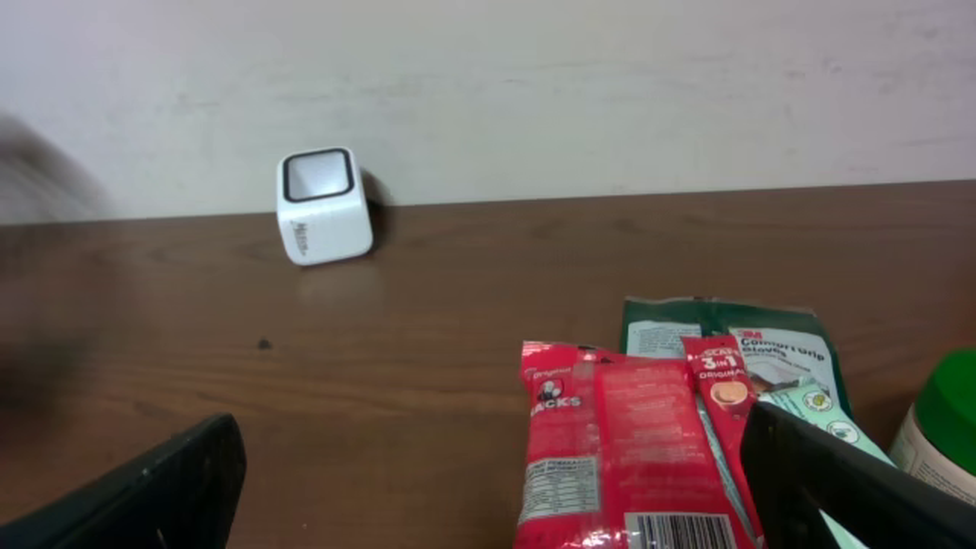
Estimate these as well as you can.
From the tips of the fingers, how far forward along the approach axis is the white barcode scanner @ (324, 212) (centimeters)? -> About 39.0 cm.
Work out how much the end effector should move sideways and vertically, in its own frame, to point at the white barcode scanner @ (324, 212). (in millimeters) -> 158 mm left, 76 mm down.
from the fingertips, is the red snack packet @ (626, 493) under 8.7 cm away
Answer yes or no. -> No.
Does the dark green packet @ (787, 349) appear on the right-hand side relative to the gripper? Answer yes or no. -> Yes.
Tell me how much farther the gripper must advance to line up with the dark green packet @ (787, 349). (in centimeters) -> About 20.3 cm.
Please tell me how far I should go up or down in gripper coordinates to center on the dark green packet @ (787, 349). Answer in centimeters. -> 10.9 cm down.
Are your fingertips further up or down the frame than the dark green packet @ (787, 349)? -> Down.
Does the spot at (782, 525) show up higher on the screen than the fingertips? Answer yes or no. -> No.
